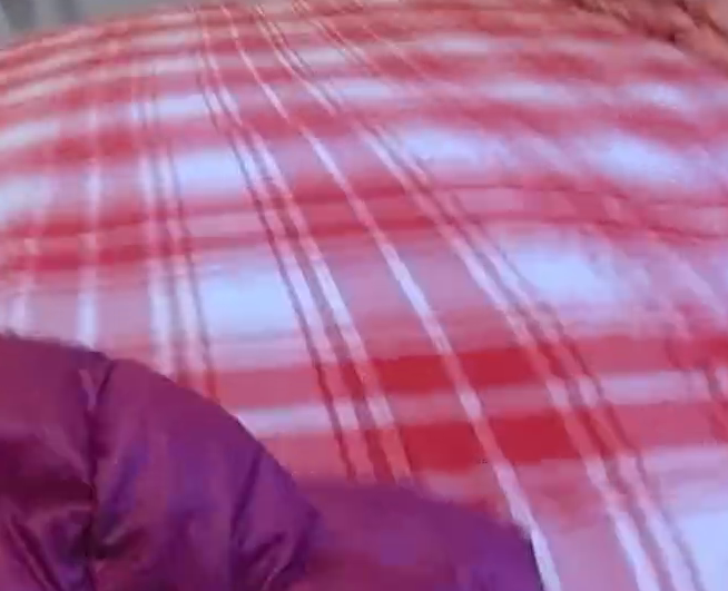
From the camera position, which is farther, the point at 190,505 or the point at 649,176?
the point at 649,176

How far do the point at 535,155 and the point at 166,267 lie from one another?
0.271 m

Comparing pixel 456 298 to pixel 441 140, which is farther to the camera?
pixel 441 140

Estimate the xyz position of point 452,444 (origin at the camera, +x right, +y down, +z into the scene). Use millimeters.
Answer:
(34, 54, 249)

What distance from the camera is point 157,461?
0.354ft

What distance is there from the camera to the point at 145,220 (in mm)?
398

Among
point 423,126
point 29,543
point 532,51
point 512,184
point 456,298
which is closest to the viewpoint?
point 29,543

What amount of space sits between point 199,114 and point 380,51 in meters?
0.254

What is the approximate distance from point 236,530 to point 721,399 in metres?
0.244

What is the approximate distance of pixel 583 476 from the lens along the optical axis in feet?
0.773

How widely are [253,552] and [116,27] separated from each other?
1.052 meters

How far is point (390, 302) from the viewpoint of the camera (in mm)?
323

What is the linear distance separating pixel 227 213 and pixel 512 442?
0.226 metres

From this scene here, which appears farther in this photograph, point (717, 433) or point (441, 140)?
point (441, 140)

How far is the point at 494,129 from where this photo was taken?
0.514m

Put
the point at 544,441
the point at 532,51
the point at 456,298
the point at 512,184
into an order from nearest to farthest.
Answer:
the point at 544,441 < the point at 456,298 < the point at 512,184 < the point at 532,51

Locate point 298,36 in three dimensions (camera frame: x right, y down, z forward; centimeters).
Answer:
(-6.4, -32.8, 81.5)

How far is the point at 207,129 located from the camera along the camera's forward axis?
52.5 cm

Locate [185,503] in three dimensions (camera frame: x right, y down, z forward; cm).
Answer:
(-2.9, 3.4, 10.6)

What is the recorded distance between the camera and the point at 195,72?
68.4 cm

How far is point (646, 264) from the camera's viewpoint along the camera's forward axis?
1.171 feet

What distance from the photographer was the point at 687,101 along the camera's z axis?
0.640 metres

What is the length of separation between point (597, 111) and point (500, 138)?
13.7 centimetres
